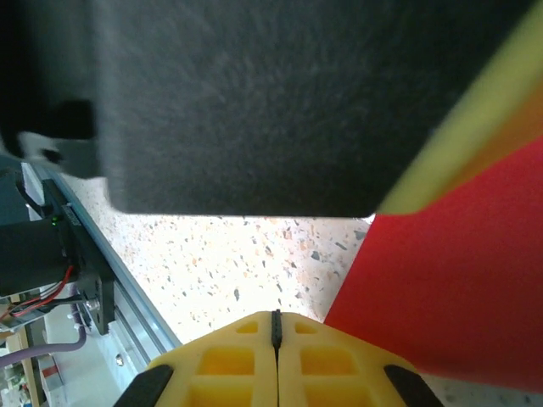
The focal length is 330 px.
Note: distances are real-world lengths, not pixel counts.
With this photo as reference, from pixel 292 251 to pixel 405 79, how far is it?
0.083 meters

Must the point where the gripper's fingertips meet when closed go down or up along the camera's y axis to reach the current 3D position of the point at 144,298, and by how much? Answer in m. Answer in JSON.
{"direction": "down", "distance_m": 0.026}

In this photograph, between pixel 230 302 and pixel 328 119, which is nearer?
pixel 328 119

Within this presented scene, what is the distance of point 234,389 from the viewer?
5.7 centimetres

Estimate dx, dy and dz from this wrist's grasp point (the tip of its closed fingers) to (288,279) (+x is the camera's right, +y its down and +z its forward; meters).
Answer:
(0.004, -0.011, 0.017)

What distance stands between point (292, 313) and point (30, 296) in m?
0.314

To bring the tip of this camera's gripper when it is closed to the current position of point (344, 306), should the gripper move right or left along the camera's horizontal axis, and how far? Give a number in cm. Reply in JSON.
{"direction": "right", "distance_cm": 1.8}

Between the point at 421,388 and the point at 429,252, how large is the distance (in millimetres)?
29

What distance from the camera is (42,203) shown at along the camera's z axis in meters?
0.419

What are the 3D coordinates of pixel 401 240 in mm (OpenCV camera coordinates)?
(30, 8, 77)

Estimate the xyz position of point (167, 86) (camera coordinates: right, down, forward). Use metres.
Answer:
(-0.009, -0.011, 0.030)

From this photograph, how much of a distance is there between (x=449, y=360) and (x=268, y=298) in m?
0.062

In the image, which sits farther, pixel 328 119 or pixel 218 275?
pixel 218 275

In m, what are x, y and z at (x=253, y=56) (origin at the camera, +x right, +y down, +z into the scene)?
(-0.002, -0.012, 0.027)

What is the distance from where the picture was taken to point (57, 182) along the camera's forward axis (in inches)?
14.58

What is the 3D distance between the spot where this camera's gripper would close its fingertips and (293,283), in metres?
0.019

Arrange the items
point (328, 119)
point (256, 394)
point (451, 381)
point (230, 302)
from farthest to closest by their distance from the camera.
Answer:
point (230, 302), point (451, 381), point (256, 394), point (328, 119)

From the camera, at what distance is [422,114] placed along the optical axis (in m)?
0.029

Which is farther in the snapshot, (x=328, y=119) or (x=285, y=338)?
(x=285, y=338)

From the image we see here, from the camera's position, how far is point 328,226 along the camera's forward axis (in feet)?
0.307

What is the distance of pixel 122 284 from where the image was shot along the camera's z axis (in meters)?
0.247

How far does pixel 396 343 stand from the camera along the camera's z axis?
0.269 feet

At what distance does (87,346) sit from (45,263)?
0.443 feet

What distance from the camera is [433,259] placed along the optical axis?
2.84 inches

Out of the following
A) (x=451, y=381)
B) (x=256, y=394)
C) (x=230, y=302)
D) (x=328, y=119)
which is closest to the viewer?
(x=328, y=119)

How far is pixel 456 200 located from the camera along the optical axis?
0.067 m
